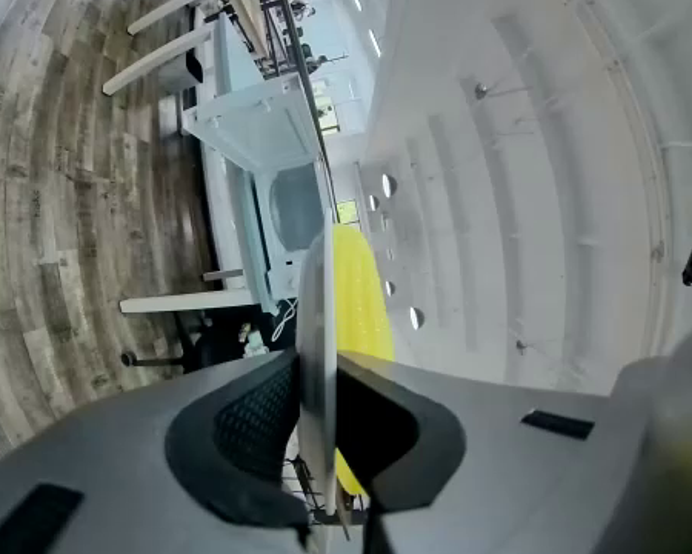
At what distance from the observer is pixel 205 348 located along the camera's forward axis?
0.929 metres

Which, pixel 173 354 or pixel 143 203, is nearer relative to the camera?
pixel 143 203

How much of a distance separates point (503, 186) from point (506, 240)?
2.858ft

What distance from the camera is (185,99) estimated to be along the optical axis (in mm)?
1240

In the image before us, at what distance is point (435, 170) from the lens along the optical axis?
16.070ft

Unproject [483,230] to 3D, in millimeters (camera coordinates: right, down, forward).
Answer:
(2548, -788, 3991)

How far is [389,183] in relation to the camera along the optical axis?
17.993 feet

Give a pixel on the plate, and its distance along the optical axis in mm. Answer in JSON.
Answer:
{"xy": [317, 345], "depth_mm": 101}

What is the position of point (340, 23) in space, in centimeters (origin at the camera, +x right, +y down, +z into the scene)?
(9.8, -493.7, 300.4)

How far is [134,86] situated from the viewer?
28.58 inches

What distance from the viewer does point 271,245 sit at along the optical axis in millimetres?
721

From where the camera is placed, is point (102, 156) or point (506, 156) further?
point (506, 156)

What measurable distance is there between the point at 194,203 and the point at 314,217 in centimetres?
121.6

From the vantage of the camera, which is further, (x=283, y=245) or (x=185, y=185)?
(x=185, y=185)

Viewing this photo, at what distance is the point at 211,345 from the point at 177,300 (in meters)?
0.300

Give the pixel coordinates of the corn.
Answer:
(363,299)

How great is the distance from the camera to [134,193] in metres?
0.862

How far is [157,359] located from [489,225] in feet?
15.433

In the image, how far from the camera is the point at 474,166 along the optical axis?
371.2cm
